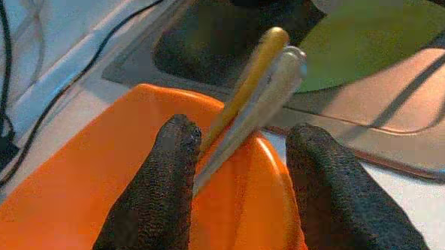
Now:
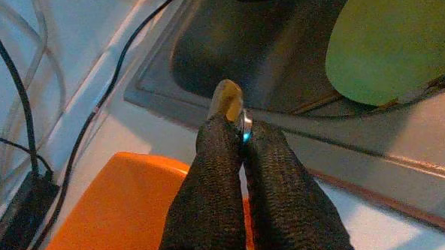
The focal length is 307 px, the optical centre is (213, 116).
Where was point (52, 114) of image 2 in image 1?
[24, 80]
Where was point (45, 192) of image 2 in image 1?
[4, 150]
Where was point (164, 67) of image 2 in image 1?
[146, 54]
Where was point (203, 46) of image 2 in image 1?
[183, 45]
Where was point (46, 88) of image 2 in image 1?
[27, 53]
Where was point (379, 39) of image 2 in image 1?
[329, 64]
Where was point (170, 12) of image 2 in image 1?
[157, 11]
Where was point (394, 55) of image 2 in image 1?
[338, 78]
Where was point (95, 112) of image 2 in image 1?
[69, 85]
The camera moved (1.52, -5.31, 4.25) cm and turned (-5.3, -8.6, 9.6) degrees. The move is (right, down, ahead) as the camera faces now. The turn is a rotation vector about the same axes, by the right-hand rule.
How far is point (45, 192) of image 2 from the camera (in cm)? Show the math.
In image 1: (4, 150)
Lens distortion: small
Without the rotation = (4, 150) rotated by (5.3, 8.6, -9.6) degrees = (72, 148)
Parallax in y = 148 - 192 = -44 px
Pixels from centre = 148 - 116 = 32 px
Depth = (focal length · move down - pixels from centre · move ahead) / parallax = (307 · (-5.31) - 32 · 4.25) / (-44) = (-1630.17 - 136) / (-44) = -1766.17 / (-44) = 40.1 cm
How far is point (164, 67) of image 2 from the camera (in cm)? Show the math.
In image 1: (146, 54)
Lens distortion: small
Without the rotation = (146, 54) rotated by (5.3, 8.6, -9.6) degrees = (180, 34)
Parallax in y = 34 - 67 = -33 px
Pixels from centre = 34 - 116 = -82 px
Depth = (focal length · move down - pixels from centre · move ahead) / parallax = (307 · (-5.31) - (-82) · 4.25) / (-33) = (-1630.17 - (-348.5)) / (-33) = -1281.67 / (-33) = 38.8 cm
